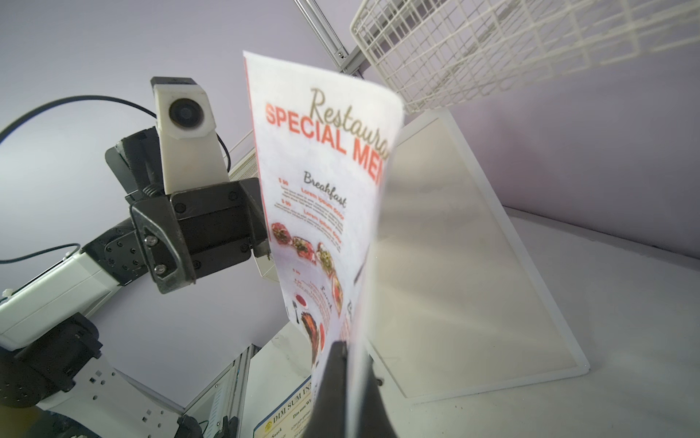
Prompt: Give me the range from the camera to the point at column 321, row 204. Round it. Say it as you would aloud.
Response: four inches

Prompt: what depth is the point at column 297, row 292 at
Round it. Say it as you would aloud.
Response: six inches

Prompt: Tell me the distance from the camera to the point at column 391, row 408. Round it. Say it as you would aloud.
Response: fourteen inches

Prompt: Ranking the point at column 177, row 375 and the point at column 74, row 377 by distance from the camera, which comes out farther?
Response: the point at column 177, row 375

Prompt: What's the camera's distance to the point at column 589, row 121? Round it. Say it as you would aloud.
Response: eleven inches

